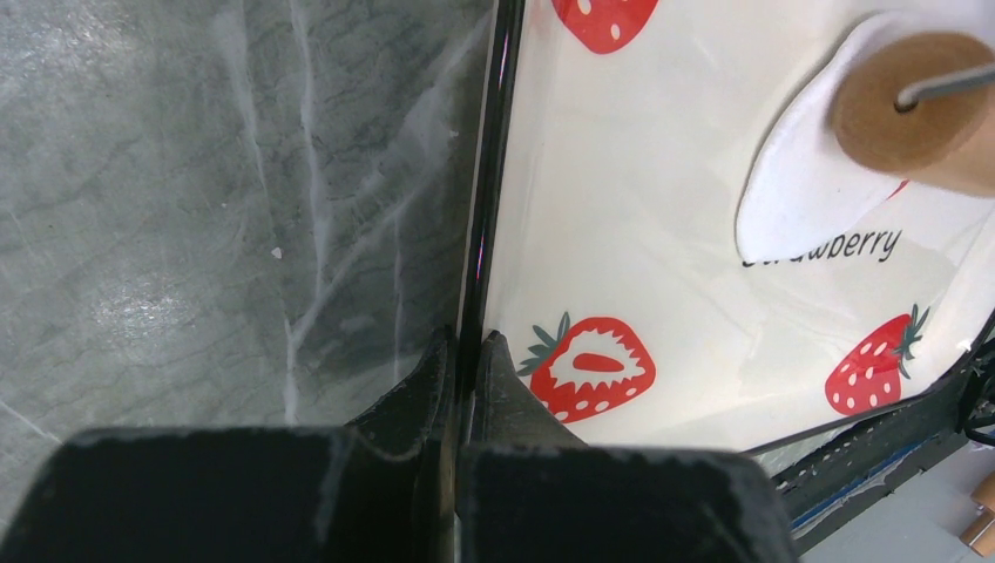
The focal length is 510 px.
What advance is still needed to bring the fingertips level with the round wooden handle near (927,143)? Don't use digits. five centimetres
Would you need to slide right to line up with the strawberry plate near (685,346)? yes
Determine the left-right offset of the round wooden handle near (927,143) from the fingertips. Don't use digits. right: thirteen centimetres
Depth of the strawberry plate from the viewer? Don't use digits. twenty centimetres
